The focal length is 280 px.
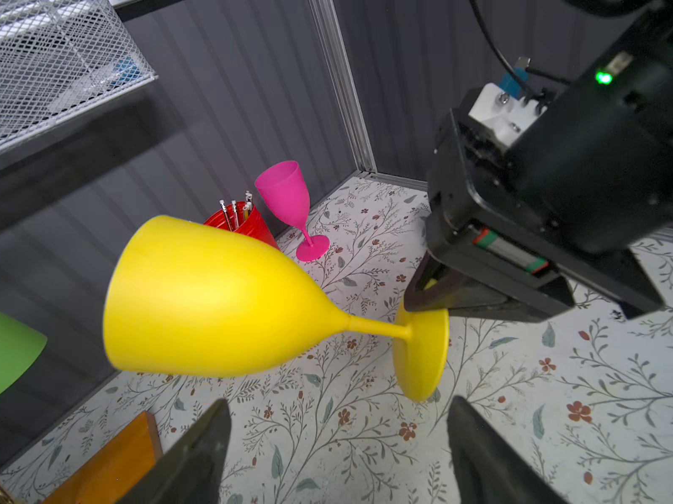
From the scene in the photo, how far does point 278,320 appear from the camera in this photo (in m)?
0.14

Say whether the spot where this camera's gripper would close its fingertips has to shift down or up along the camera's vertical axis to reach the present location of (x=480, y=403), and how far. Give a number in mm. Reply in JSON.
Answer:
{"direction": "down", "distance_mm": 100}

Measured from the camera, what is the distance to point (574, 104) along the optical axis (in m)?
0.10

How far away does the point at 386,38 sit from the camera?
547 mm

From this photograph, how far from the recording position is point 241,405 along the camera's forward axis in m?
0.40

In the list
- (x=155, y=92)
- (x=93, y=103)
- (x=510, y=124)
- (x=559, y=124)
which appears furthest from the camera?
(x=155, y=92)

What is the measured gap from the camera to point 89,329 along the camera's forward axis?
520 mm

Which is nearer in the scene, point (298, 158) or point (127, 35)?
point (127, 35)

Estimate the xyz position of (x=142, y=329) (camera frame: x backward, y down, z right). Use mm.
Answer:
(-126, 32, -86)

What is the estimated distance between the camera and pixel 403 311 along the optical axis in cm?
20.5

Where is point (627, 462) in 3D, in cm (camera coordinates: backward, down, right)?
(-23.5, 16.5, 24.4)

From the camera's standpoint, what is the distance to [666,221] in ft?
0.29

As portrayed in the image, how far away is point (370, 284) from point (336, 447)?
0.742ft

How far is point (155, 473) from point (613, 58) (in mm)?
167

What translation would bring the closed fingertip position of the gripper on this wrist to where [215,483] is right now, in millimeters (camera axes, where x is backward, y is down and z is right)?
(11, 13, -35)

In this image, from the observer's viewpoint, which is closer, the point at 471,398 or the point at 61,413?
the point at 471,398

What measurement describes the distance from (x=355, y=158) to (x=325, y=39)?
0.27 metres

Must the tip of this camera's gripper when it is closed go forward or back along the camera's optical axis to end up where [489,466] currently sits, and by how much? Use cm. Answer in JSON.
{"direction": "back", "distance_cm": 2.6}

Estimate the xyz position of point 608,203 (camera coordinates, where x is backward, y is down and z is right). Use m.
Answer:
(-0.091, -0.015, 0.088)

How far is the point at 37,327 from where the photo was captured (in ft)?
1.55

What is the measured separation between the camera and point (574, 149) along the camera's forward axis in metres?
0.09

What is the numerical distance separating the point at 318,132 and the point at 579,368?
64.1cm

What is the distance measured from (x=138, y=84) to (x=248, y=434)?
0.44 metres

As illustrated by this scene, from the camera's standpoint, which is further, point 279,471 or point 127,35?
point 127,35

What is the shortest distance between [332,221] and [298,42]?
0.36 metres

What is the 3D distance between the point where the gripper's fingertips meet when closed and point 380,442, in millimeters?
261

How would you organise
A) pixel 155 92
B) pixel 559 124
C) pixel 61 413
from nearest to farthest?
pixel 559 124 → pixel 155 92 → pixel 61 413
